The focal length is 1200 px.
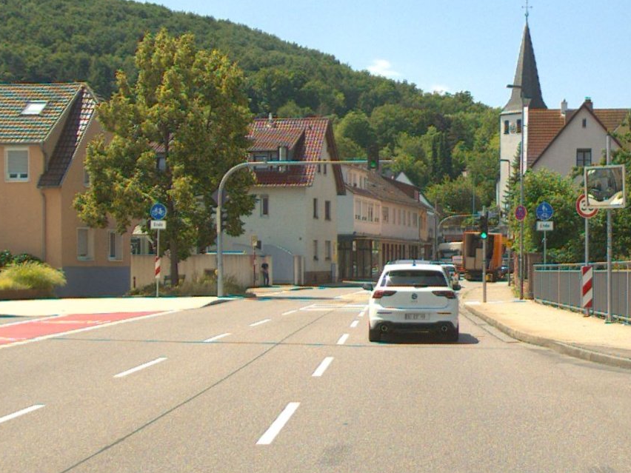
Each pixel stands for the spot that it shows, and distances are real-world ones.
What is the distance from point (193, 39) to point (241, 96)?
3.07 metres

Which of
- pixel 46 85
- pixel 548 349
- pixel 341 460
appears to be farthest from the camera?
pixel 46 85

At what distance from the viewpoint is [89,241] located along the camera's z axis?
5836 cm

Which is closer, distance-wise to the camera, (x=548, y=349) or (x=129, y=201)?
(x=548, y=349)

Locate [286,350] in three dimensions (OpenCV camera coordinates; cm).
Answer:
(-49, 186, 2055)

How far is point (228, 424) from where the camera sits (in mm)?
11653

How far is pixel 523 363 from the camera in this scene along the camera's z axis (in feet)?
57.2

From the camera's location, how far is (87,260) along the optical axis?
57.7 meters

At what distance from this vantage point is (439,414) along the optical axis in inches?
479

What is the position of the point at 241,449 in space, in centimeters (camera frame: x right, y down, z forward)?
(-61, 170, 1009)

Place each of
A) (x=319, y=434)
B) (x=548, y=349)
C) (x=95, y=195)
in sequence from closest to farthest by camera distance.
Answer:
(x=319, y=434)
(x=548, y=349)
(x=95, y=195)

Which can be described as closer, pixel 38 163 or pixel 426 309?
pixel 426 309

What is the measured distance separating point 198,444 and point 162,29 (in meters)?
45.3

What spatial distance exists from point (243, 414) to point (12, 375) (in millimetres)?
6060

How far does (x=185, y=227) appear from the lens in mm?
53157

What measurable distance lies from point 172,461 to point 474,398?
487 cm

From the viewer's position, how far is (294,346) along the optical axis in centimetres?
2143

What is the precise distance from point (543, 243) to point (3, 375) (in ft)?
115

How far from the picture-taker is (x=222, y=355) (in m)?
19.8

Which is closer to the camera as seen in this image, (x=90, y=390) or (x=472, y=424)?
(x=472, y=424)

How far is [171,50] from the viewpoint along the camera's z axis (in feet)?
173

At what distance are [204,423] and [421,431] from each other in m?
2.17

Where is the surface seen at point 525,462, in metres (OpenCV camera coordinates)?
(1.66, 1.71, 9.31)
